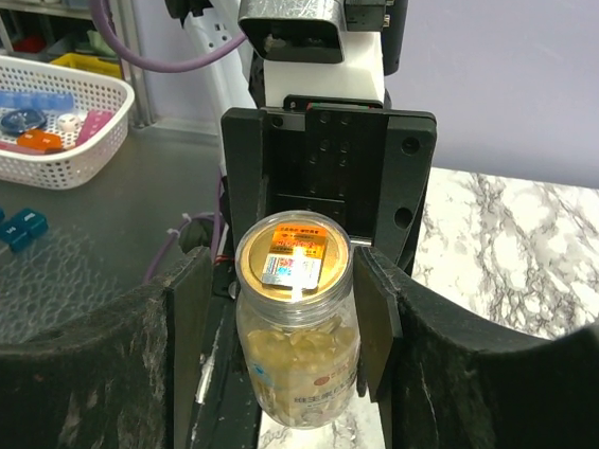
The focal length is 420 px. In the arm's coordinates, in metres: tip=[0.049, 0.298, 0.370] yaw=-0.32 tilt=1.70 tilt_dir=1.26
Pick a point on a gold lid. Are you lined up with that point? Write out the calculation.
Gold lid: pixel (256, 243)
Where the gripper would land if lowered vertically: (282, 253)
Gap right in the image ≈ -0.009 m
Gap up in the image ≈ 0.000 m
Image right, in the arm's axes = (cos(yaw), sin(yaw)) = (cos(-0.32), sin(-0.32)) = (0.949, -0.315)
Image up, in the arm's axes = (-sin(yaw), cos(yaw)) = (0.315, 0.949)
Move = gap right · image right + gap up · image up = -0.009 · (0.949, -0.315) + 0.000 · (0.315, 0.949) = (-0.009, 0.003) m
New position = tip + move = (0.049, 0.298) + (-0.009, 0.003) = (0.040, 0.301) m
Distance to move = √((-0.009)² + 0.003²) = 0.009 m
Lined up (within 0.02 m)? 0.009 < 0.02, so yes
